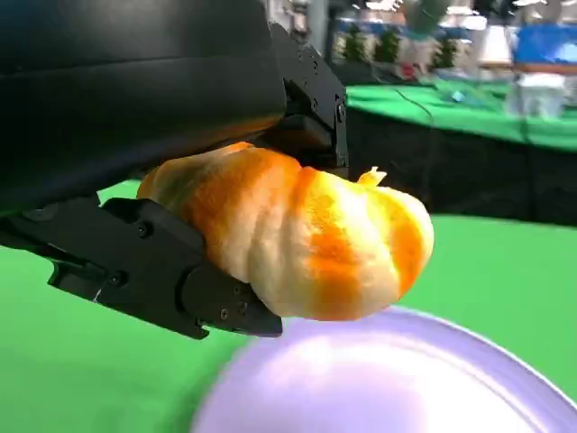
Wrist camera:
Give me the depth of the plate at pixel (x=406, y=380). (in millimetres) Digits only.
203
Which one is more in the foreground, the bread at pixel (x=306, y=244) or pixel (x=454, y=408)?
bread at pixel (x=306, y=244)
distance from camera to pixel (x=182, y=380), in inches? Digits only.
8.3
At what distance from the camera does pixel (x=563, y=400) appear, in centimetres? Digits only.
16.4
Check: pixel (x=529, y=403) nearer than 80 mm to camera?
No.
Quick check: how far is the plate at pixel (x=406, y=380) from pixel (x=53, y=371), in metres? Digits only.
0.209
